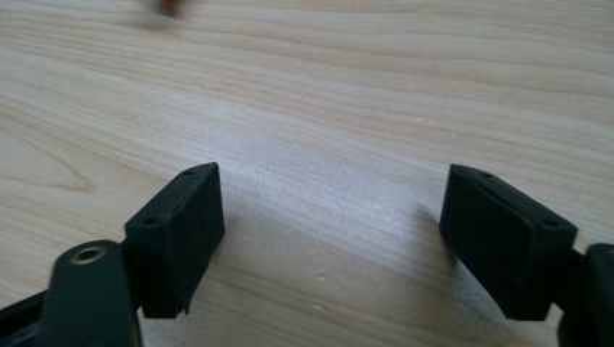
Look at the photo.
Can you tell how far the surface at (x=516, y=32) is from the camera (m)?
=> 0.149
Can you tell how far the surface at (x=115, y=224) is from the camera (m)?
=> 0.103
Can you tell how far the surface at (x=157, y=133) is from the camera (m)?
=> 0.120
Can you tell how far the surface at (x=107, y=177) is from the camera (m)?
=> 0.111
